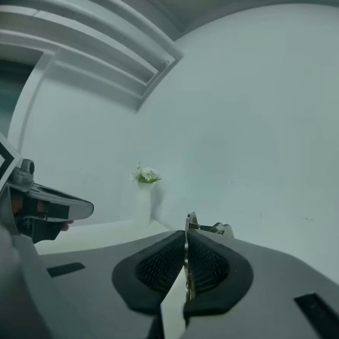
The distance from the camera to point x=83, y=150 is 0.865 metres.
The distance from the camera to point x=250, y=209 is 0.320 metres.
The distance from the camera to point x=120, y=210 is 1.107 metres.
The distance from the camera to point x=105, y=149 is 0.983 metres.
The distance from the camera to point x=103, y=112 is 0.922 metres.
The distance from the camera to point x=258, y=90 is 0.328 metres.
